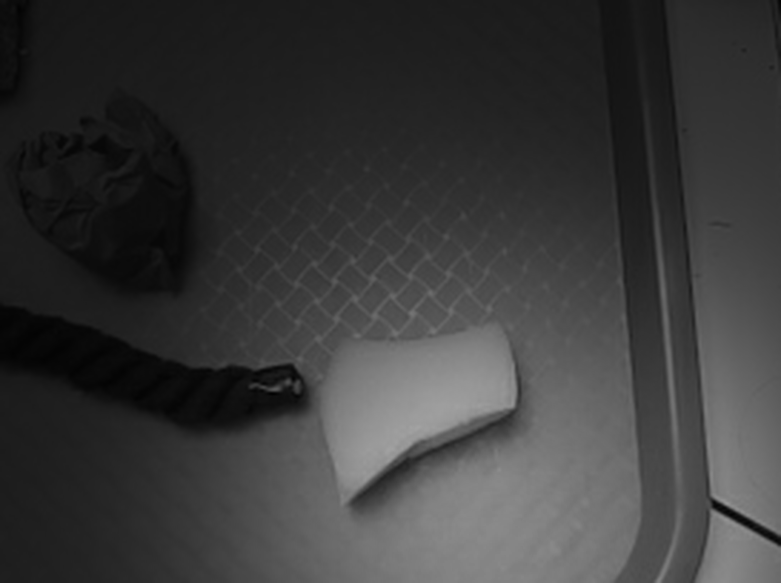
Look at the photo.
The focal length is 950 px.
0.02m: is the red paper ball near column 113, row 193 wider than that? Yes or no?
yes

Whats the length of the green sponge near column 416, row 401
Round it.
0.06m

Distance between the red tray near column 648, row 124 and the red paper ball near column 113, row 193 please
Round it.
0.16m

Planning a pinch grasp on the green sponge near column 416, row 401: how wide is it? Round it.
0.03m

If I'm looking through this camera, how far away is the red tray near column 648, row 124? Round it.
0.29m

